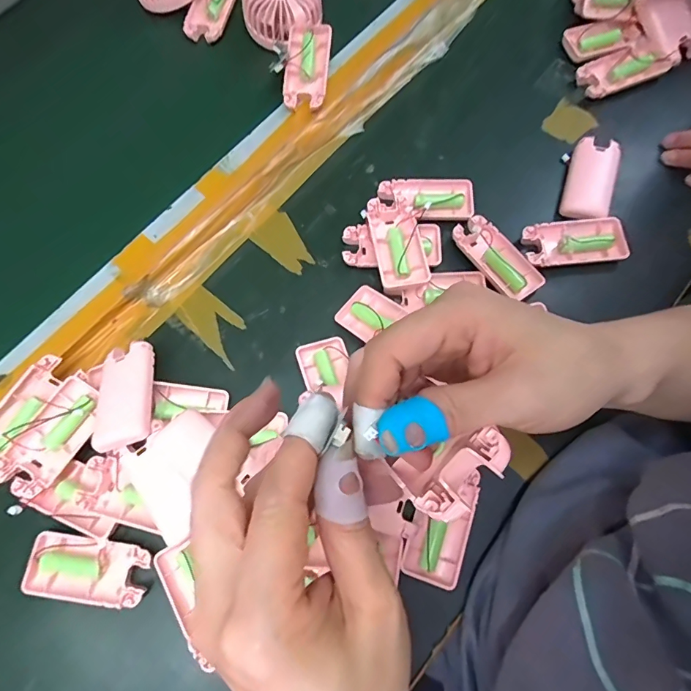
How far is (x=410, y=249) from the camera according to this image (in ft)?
1.336

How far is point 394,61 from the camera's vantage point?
1.578 feet

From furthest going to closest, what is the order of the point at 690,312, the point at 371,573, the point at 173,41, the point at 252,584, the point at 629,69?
the point at 173,41
the point at 629,69
the point at 690,312
the point at 371,573
the point at 252,584

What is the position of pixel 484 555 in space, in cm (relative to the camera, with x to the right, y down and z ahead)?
(11.0, 16.6, 34.2)

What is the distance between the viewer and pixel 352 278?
42.2 centimetres

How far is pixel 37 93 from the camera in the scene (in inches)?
20.78

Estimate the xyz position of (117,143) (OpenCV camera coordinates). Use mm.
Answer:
(-298, -264, 565)

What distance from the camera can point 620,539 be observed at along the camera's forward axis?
274mm

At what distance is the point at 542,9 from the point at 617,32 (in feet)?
0.286

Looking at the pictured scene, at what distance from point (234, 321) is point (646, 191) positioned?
43.6 cm

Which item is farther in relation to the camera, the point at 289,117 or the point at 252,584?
the point at 289,117

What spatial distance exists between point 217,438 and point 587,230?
1.344 feet

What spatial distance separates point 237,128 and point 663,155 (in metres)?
0.487

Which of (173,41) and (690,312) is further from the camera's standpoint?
(173,41)

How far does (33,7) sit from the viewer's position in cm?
51.1

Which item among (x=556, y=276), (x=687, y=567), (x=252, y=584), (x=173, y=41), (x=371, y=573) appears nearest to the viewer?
(x=252, y=584)

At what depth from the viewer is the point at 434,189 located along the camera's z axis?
1.455 feet

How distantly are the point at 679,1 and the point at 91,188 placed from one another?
709 mm

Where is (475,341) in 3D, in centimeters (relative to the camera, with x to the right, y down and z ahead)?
(5.2, -0.2, 17.4)

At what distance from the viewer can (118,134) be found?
22.15 inches

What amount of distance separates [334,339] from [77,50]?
19.31 inches

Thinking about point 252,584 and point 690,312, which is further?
point 690,312

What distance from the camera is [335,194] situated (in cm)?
45.9
